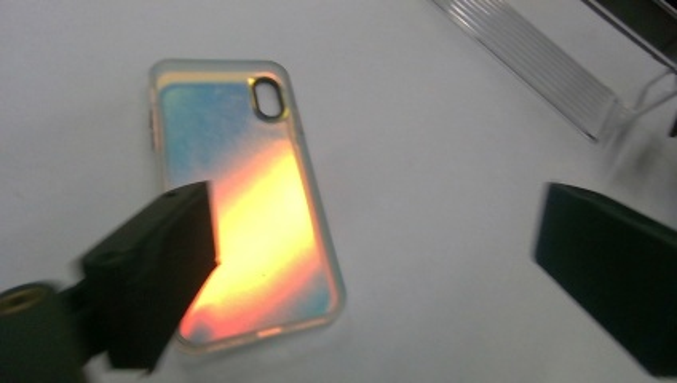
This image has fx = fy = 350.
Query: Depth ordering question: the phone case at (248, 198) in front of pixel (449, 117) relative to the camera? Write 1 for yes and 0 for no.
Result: 1
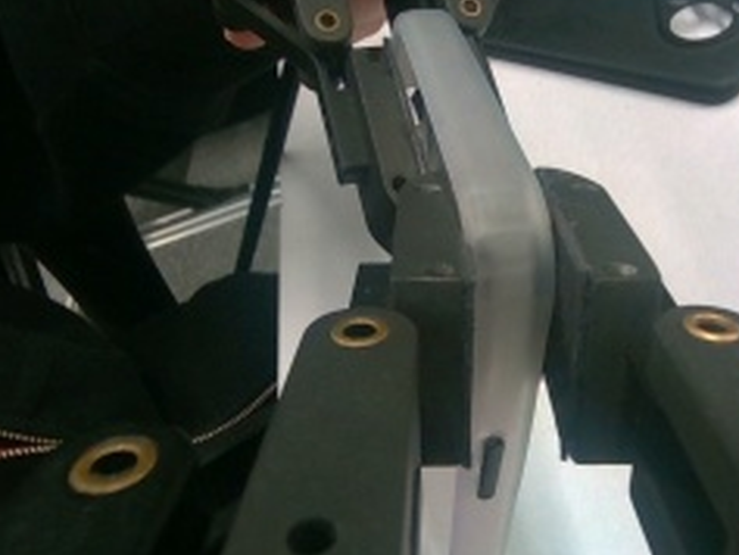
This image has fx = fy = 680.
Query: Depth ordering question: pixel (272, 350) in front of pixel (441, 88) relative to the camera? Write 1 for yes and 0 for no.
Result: 0
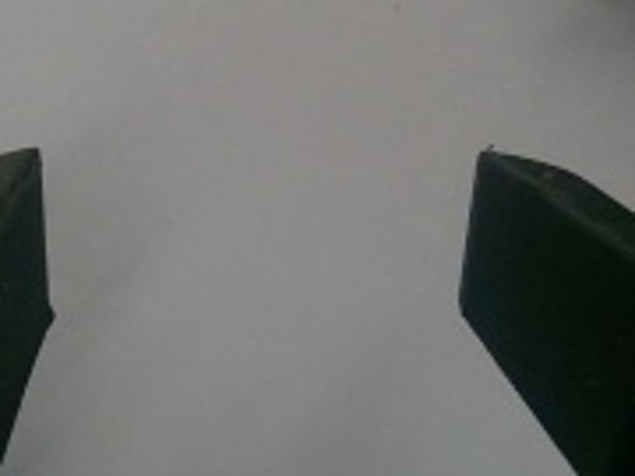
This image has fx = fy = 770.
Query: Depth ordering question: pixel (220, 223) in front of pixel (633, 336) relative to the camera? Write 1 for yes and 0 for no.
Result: 0
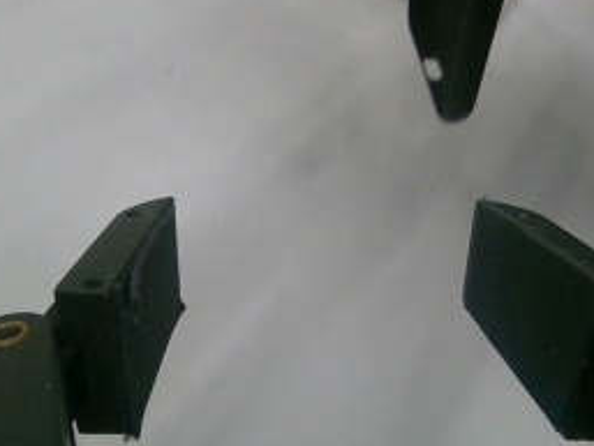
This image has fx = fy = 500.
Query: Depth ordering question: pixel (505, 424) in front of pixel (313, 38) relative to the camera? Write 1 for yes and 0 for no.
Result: 1
